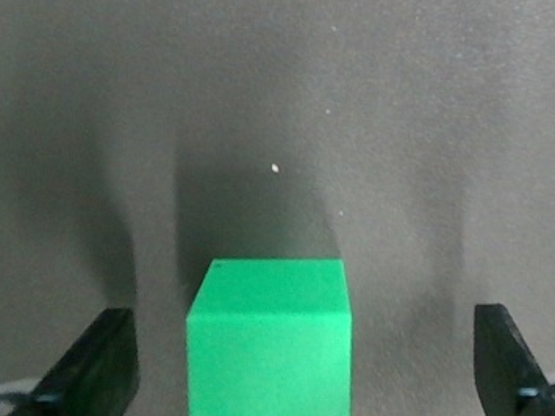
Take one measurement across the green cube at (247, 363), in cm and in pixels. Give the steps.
Physical size ≈ 3.3 cm
Edge pixels: (188, 363), (350, 363)
Size in the image = 350 − 188 = 162 px
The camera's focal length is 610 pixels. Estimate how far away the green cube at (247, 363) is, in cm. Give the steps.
Distance from the camera = focal length × physical size ÷ size in the image = 610 × 3.3 ÷ 162 = 12.4 cm
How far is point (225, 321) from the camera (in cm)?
12.3
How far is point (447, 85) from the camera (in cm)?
16.0
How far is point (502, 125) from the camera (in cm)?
16.3
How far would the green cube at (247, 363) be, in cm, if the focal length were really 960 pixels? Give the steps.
Distance from the camera = focal length × physical size ÷ size in the image = 960 × 3.3 ÷ 162 = 19.6 cm
